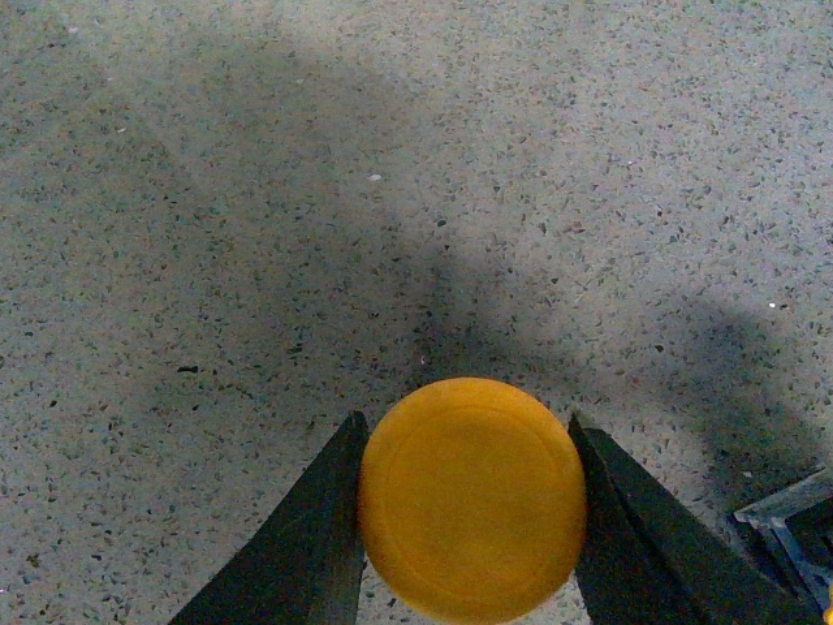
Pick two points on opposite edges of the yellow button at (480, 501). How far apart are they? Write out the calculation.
Actual span ≈ 3.6 cm
Opposite edges: (359, 501), (585, 501)
Span in pixels = 585 - 359 = 226 px
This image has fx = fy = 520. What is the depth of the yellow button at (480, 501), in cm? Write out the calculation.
Depth = focal length * actual span / span in pixels = 520 * 3.6 / 226 = 8.3 cm
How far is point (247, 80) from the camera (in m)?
0.204
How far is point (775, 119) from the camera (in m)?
0.191
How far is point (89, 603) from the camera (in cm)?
13.9
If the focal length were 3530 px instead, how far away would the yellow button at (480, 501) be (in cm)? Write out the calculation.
Depth = focal length * actual span / span in pixels = 3530 * 3.6 / 226 = 56.2 cm
